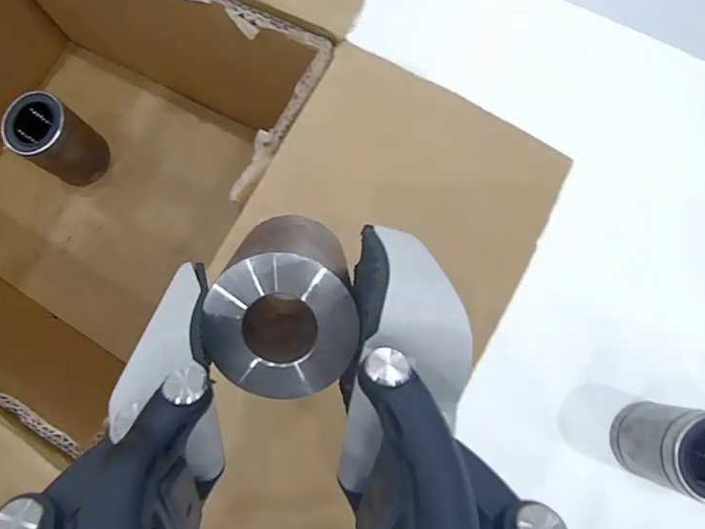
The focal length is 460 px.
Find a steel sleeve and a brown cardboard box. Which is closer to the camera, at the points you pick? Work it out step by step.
Steel sleeve: pixel (279, 339), depth ≈ 10.3 cm
Brown cardboard box: pixel (139, 221), depth ≈ 38.0 cm
Depths: 10.3 < 38.0
Closer: steel sleeve
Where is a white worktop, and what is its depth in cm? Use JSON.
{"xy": [646, 292], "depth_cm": 32.1}
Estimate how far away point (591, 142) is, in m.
0.346
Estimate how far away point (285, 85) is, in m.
0.275
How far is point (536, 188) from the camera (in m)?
0.196
